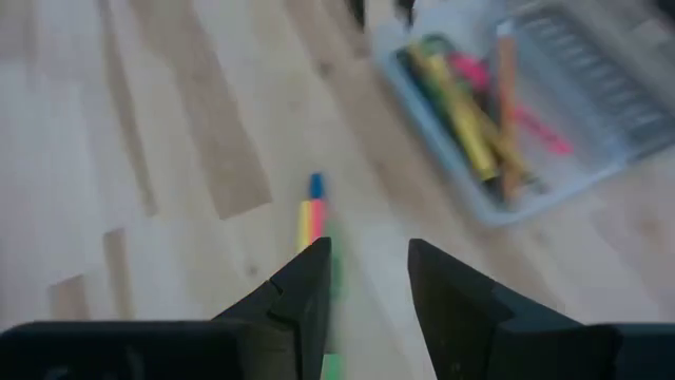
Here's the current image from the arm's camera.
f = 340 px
### How far off is the loose pens at (314,224) from whoever took this picture? Measure in meters.
0.27 m

### which one is more distant the surface at (489,100) or the surface at (387,354)
the surface at (489,100)

### Looking from the camera, how much further away is the surface at (470,49) than the surface at (540,149)? Measure in meters.
0.05 m

### Give me the depth of the surface at (611,168). Measure in meters.
0.27 m

### Please determine how far apart the surface at (611,168) and the loose pens at (314,224) are. Measure in meters.
0.24 m

### Please tell me the depth of the surface at (591,194) as seen from the camera. Measure in meters.
0.30 m

